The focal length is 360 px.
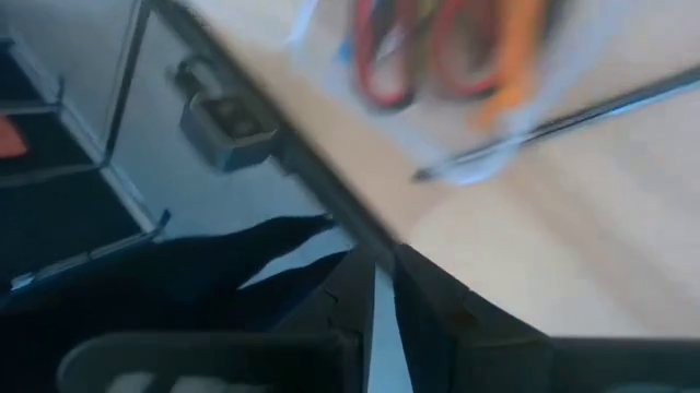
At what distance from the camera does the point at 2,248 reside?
1209 mm

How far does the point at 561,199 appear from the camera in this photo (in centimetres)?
17.2

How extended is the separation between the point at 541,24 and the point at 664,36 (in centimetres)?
4.4

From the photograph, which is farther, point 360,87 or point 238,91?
point 238,91

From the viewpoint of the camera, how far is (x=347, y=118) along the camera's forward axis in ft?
0.726

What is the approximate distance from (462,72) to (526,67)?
0.030m

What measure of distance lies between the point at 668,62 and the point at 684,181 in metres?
0.050

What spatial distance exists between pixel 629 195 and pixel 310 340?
18.0 cm

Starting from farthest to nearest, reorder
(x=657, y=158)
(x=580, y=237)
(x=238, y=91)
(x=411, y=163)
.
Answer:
(x=238, y=91) → (x=411, y=163) → (x=580, y=237) → (x=657, y=158)

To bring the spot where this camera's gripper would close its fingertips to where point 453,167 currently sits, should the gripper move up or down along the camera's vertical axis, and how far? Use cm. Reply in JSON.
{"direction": "up", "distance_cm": 3.5}

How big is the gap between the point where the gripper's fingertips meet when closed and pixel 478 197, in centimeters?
10.5

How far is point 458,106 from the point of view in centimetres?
18.4

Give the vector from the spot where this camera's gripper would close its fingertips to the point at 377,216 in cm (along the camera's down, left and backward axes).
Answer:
(-0.5, -0.8, -12.2)

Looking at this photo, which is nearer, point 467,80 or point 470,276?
point 467,80

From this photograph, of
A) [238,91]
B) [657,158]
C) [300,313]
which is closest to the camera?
[300,313]

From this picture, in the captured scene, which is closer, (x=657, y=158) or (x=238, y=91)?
(x=657, y=158)

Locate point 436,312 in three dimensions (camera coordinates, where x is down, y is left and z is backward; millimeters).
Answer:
(20, -15, -61)

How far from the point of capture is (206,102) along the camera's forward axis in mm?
220

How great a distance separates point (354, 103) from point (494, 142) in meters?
0.084

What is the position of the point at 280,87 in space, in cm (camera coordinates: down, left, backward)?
(-7.5, 4.8, -24.2)

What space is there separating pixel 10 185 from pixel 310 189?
165.9 cm

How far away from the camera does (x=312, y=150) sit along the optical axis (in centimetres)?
24.3

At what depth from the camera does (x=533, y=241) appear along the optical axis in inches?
7.26

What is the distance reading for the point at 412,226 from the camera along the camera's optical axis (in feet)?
0.720

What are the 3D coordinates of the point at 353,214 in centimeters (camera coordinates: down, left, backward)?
(1.2, -0.3, -23.5)

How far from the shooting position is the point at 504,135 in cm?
17.7

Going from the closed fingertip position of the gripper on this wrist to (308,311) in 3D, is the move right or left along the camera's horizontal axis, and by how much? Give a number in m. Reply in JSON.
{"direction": "left", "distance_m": 0.018}
